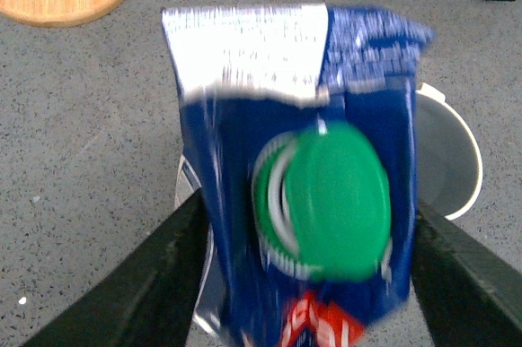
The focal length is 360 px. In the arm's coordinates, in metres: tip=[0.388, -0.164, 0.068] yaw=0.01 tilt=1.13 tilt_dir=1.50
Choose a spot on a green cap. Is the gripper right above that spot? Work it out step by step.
Green cap: pixel (326, 200)
Where the gripper would land: (303, 202)
Gap right in the image ≈ -0.004 m
Gap up in the image ≈ -0.013 m
Image right, in the arm's axes = (cos(yaw), sin(yaw)) = (cos(0.01), sin(0.01)) = (1.000, 0.010)
Image up, in the arm's axes = (-sin(yaw), cos(yaw)) = (-0.010, 1.000)
Move = gap right · image right + gap up · image up = -0.004 · (1.000, 0.010) + (-0.013) · (-0.010, 1.000) = (-0.004, -0.013) m
Target = tip + move = (0.388, -0.164) + (-0.004, -0.013) = (0.384, -0.177) m
Length of the move = √((-0.004)² + (-0.013)²) = 0.014 m
Lined up (within 0.02 m)? 0.014 < 0.02, so yes
